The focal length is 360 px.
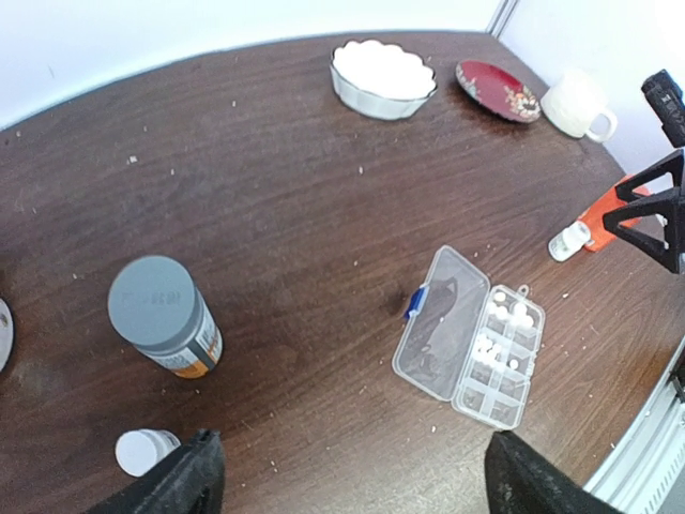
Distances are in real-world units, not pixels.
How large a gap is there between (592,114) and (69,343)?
754 millimetres

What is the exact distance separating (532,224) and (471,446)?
270 millimetres

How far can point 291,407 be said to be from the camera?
0.26 metres

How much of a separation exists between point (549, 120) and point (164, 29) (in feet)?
2.06

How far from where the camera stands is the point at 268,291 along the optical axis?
0.30m

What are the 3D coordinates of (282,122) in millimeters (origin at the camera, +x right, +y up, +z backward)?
(-82, 168, -391)

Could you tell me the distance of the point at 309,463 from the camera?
24.6 centimetres

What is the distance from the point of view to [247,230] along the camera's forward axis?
12.64 inches

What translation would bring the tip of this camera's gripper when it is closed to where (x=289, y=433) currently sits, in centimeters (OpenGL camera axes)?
(-4.9, -7.3, -16.0)

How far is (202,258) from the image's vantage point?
30.1 centimetres

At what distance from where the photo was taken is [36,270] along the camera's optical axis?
0.26 meters

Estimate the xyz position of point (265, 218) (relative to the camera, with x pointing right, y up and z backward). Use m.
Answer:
(-0.081, 0.046, -0.331)

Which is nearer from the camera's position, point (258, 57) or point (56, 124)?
point (56, 124)

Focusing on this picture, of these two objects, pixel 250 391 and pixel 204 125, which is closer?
pixel 250 391

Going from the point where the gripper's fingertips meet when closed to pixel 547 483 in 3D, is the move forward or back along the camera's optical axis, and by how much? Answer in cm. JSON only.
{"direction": "back", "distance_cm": 3.1}

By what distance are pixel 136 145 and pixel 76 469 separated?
0.33 metres

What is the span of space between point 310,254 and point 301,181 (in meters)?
0.08

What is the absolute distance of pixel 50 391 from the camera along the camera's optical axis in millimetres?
218

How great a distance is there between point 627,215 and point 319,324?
0.887ft

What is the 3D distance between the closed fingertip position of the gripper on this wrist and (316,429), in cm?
18.3

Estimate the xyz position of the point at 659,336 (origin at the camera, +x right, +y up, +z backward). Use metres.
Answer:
(0.434, -0.098, -0.375)

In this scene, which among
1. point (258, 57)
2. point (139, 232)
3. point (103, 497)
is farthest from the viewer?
point (258, 57)

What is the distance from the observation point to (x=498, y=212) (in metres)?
0.40

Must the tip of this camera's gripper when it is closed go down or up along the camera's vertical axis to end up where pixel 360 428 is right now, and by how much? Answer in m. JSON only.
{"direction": "down", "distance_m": 0.074}

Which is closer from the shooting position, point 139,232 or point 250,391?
point 250,391

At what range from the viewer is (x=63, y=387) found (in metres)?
0.22

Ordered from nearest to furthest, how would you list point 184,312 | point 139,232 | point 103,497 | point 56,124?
point 184,312, point 103,497, point 139,232, point 56,124
